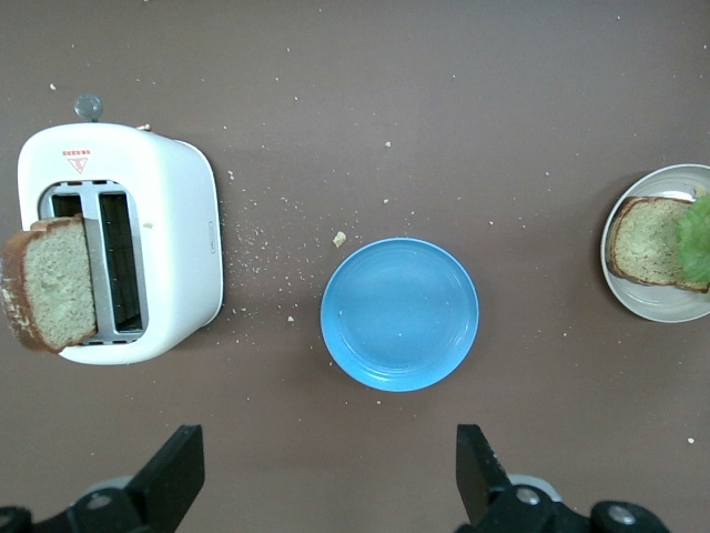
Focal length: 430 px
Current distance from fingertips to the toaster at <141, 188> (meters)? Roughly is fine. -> 0.31
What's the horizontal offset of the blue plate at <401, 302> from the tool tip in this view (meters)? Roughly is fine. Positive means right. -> +0.06
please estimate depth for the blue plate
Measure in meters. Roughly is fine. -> 0.55
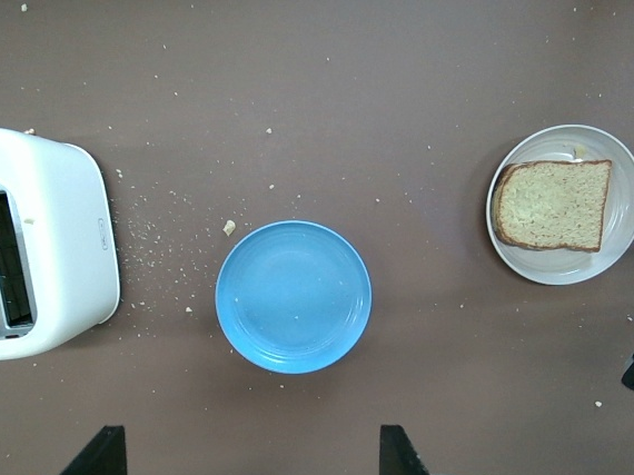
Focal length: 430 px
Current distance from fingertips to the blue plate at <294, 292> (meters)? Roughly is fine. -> 0.40
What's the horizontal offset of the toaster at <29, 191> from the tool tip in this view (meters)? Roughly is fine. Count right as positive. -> -0.22
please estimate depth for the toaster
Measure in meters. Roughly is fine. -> 0.39
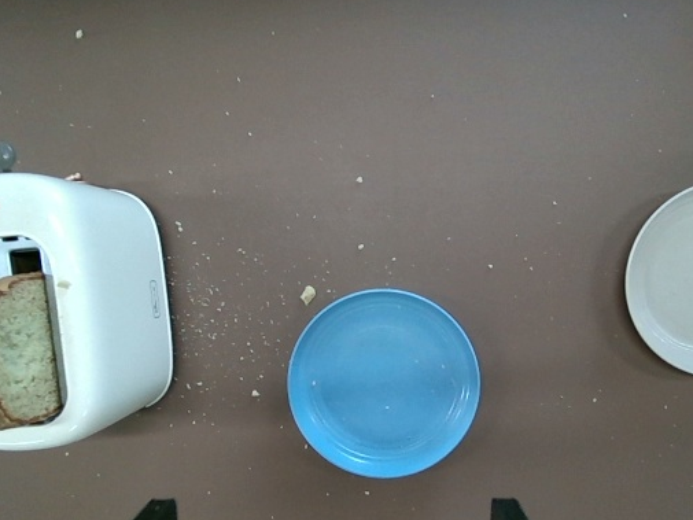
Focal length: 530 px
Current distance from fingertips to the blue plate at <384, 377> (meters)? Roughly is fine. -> 0.40
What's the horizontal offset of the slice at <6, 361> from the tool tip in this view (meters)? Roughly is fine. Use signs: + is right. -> -0.24
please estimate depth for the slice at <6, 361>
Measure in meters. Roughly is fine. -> 0.37
